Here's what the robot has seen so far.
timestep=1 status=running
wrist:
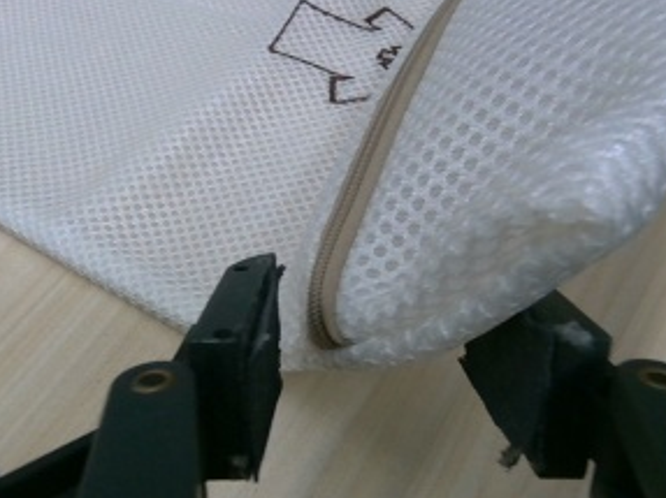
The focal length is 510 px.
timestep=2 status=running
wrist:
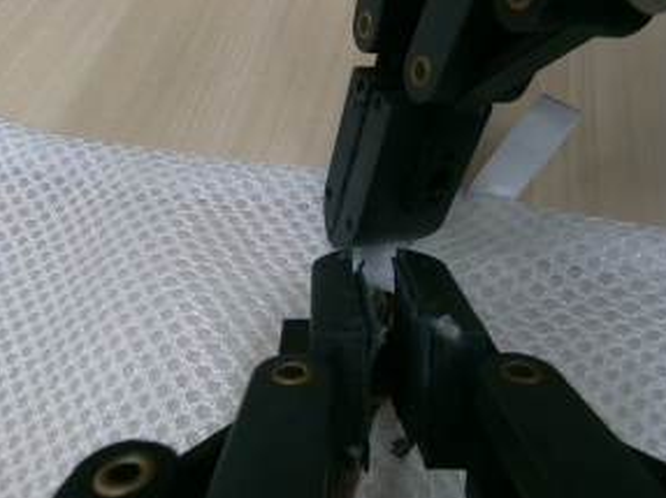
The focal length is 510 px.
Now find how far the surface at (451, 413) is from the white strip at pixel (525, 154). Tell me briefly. roughly 77mm
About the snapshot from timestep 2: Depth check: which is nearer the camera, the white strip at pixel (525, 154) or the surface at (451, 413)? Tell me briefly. The surface at (451, 413) is closer to the camera.
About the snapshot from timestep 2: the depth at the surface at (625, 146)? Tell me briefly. Around 142mm.
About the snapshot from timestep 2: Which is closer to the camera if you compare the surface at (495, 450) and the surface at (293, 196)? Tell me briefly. It's the surface at (495, 450).
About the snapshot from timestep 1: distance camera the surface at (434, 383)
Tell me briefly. About 151mm from the camera.
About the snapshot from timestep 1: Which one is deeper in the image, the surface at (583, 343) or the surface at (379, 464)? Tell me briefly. The more distant is the surface at (379, 464).
